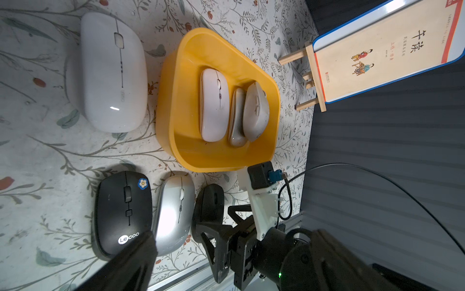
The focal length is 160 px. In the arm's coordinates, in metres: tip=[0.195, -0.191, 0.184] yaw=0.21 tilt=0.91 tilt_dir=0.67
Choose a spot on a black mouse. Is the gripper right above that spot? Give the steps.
Black mouse: at (123, 199)
Going straight down, the gripper lands at: (136, 181)
Gap right in the picture ~ -0.015 m
Gap up in the picture ~ -0.014 m
Picture right, in the arm's axes = (cos(yaw), sin(yaw)) = (cos(0.21), sin(0.21)) = (0.978, 0.208)
Picture up, in the arm's axes = (-sin(yaw), cos(yaw)) = (-0.208, 0.978)
Move = gap right * picture right + gap up * picture up = -0.015 * (0.978, 0.208) + (-0.014) * (-0.208, 0.978) = (-0.012, -0.017) m
New position = tip + move = (0.195, -0.191) + (-0.012, -0.017) = (0.183, -0.208) m
Length of the move = sqrt((-0.012)**2 + (-0.017)**2) = 0.021 m
Lined up (within 0.02 m)? 0.021 >= 0.02, so no
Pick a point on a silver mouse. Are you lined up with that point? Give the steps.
Silver mouse: at (175, 209)
Going straight down, the gripper lands at: (136, 181)
Gap right in the picture ~ 0.044 m
Gap up in the picture ~ -0.047 m
Picture right, in the arm's axes = (cos(yaw), sin(yaw)) = (cos(0.21), sin(0.21)) = (0.978, 0.208)
Picture up, in the arm's axes = (-sin(yaw), cos(yaw)) = (-0.208, 0.978)
Move = gap right * picture right + gap up * picture up = 0.044 * (0.978, 0.208) + (-0.047) * (-0.208, 0.978) = (0.053, -0.037) m
New position = tip + move = (0.195, -0.191) + (0.053, -0.037) = (0.248, -0.228) m
Length of the move = sqrt(0.053**2 + (-0.037)**2) = 0.065 m
Lined up (within 0.02 m)? 0.065 >= 0.02, so no
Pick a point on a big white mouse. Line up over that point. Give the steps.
Big white mouse: at (112, 51)
Going straight down, the gripper lands at: (136, 181)
Gap right in the picture ~ -0.019 m
Gap up in the picture ~ 0.129 m
Picture right, in the arm's axes = (cos(yaw), sin(yaw)) = (cos(0.21), sin(0.21)) = (0.978, 0.208)
Picture up, in the arm's axes = (-sin(yaw), cos(yaw)) = (-0.208, 0.978)
Move = gap right * picture right + gap up * picture up = -0.019 * (0.978, 0.208) + 0.129 * (-0.208, 0.978) = (-0.045, 0.122) m
New position = tip + move = (0.195, -0.191) + (-0.045, 0.122) = (0.150, -0.069) m
Length of the move = sqrt((-0.045)**2 + 0.122**2) = 0.130 m
Lined up to begin with (within 0.02 m)? 0.130 >= 0.02, so no
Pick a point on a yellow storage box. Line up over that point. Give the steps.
Yellow storage box: at (204, 51)
Going straight down, the gripper lands at: (136, 181)
Gap right in the picture ~ 0.089 m
Gap up in the picture ~ 0.159 m
Picture right, in the arm's axes = (cos(yaw), sin(yaw)) = (cos(0.21), sin(0.21)) = (0.978, 0.208)
Picture up, in the arm's axes = (-sin(yaw), cos(yaw)) = (-0.208, 0.978)
Move = gap right * picture right + gap up * picture up = 0.089 * (0.978, 0.208) + 0.159 * (-0.208, 0.978) = (0.054, 0.174) m
New position = tip + move = (0.195, -0.191) + (0.054, 0.174) = (0.249, -0.017) m
Length of the move = sqrt(0.054**2 + 0.174**2) = 0.182 m
Lined up to begin with (within 0.02 m)? 0.182 >= 0.02, so no
